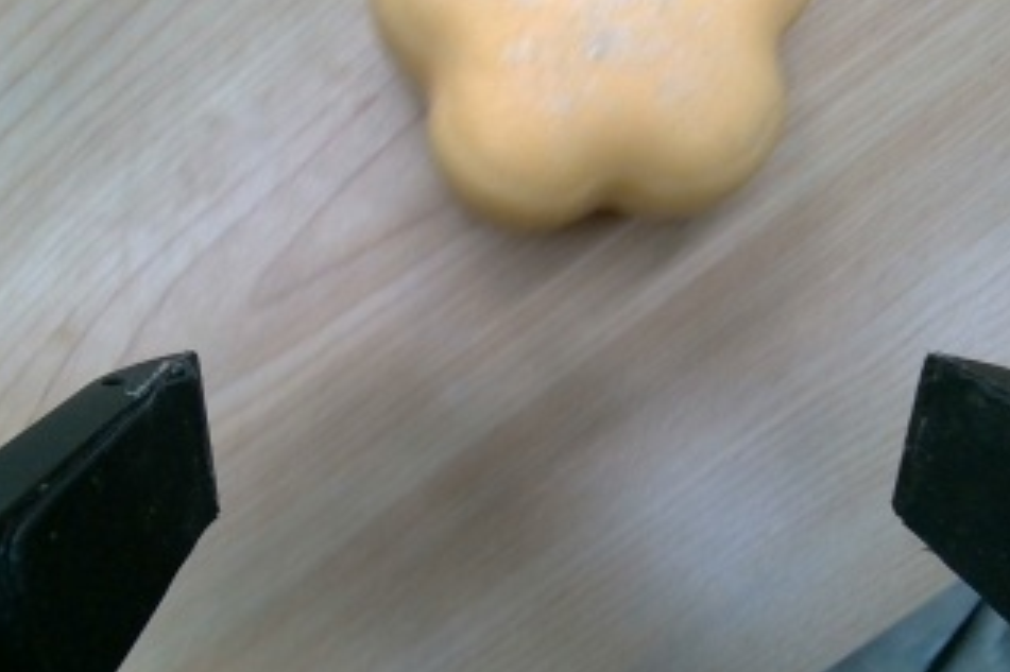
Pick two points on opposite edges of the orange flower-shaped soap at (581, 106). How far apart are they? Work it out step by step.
Physical span ~ 4.8 cm
Endpoints: (431, 106), (782, 106)
Apparent span = 782 - 431 = 351 px
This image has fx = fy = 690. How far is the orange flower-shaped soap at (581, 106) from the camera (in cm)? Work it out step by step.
Distance from the camera = focal length * physical span / apparent span = 690 * 4.8 / 351 = 9.4 cm
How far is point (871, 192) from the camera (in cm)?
12.5
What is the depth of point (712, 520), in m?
0.133
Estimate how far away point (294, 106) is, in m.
0.124
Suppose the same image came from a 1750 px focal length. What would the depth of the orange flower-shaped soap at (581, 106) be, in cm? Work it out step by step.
Distance from the camera = focal length * physical span / apparent span = 1750 * 4.8 / 351 = 23.9 cm
